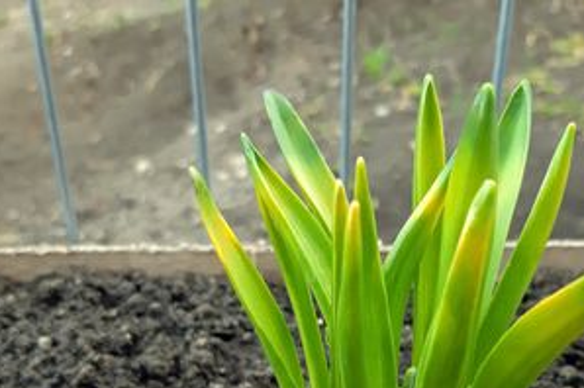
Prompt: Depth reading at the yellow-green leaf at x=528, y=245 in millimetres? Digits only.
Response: 489

